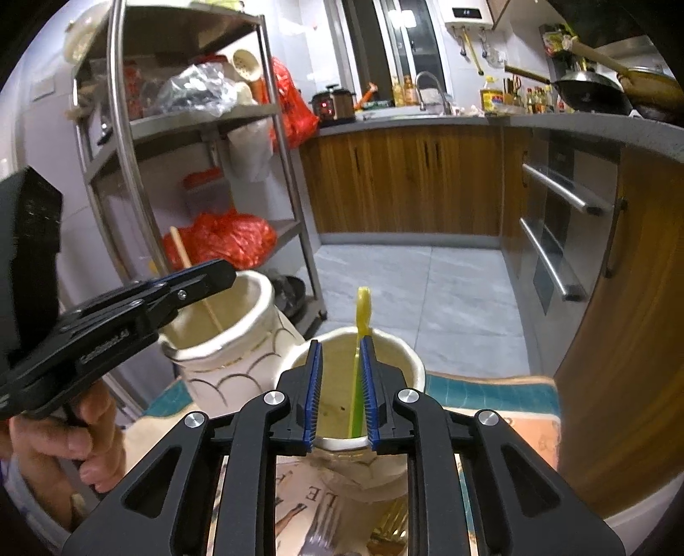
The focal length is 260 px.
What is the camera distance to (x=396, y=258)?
1.54 m

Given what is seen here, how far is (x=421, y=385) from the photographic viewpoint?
0.12 metres

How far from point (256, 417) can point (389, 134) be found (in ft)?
4.97

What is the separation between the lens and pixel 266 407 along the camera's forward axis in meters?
0.07

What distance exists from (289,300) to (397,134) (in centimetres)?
105.2

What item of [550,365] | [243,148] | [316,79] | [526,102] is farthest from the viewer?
[316,79]

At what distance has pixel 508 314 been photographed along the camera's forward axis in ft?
3.21

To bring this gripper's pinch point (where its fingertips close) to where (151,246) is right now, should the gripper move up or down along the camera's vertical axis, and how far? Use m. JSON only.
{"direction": "up", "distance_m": 0.110}

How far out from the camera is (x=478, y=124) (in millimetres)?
1047

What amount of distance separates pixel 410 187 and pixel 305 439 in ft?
5.03

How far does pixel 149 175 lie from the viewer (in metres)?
0.67

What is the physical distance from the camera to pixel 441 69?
4.578 feet

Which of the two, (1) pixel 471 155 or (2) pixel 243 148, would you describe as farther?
(1) pixel 471 155

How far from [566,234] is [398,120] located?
107.6 centimetres

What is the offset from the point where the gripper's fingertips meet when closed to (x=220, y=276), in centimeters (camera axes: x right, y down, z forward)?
(-7.4, -4.0, 1.8)

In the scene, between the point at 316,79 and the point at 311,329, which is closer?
the point at 311,329

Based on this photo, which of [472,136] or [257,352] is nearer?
[257,352]

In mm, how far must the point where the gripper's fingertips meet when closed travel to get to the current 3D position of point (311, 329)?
985

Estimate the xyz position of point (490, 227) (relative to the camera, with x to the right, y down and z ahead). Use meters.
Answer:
(0.880, -0.327, 1.360)

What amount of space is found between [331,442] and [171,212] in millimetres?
967

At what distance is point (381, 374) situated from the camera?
9.4cm

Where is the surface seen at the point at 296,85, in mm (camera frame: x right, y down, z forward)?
(-308, -1341, 1406)

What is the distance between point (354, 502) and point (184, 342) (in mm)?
178

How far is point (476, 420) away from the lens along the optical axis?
0.06 meters

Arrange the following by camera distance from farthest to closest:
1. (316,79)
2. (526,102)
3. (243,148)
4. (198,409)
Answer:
(316,79), (526,102), (243,148), (198,409)

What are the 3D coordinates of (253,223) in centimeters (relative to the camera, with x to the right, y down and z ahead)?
(-26.4, -17.9, 74.1)

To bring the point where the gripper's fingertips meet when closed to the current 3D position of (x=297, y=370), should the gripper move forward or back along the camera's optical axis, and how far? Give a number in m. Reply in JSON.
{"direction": "back", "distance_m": 0.031}
